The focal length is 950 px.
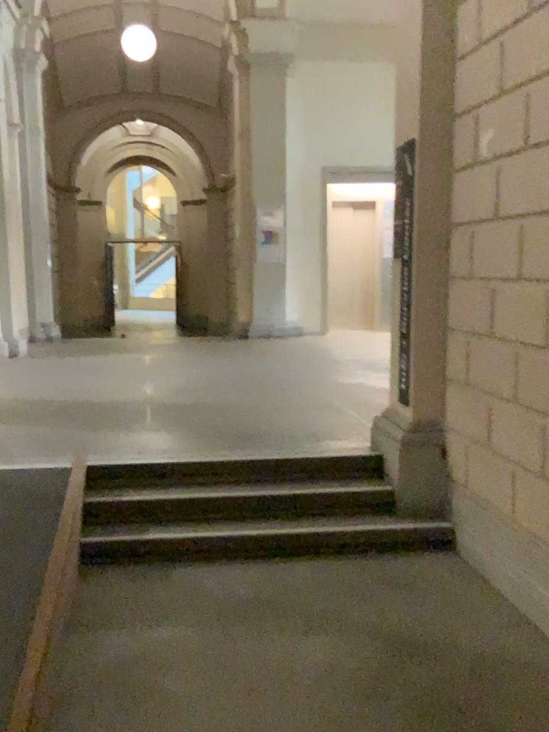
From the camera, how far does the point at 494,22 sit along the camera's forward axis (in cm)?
453

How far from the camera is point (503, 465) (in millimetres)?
4494

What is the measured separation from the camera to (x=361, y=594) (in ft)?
14.9

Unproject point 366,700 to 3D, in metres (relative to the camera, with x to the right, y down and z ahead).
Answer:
(0.33, 1.21, 3.37)

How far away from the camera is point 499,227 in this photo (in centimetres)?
449

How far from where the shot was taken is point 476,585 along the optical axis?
470 cm

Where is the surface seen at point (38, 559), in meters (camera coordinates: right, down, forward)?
(-1.05, 0.86, 4.14)

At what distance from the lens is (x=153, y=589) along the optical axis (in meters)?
4.56

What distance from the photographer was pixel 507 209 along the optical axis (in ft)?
14.4

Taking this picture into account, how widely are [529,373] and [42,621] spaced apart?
7.54ft

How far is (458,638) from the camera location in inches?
156

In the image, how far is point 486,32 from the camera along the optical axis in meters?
4.66

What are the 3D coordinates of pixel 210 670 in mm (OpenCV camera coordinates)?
(-247, 1186, 3627)
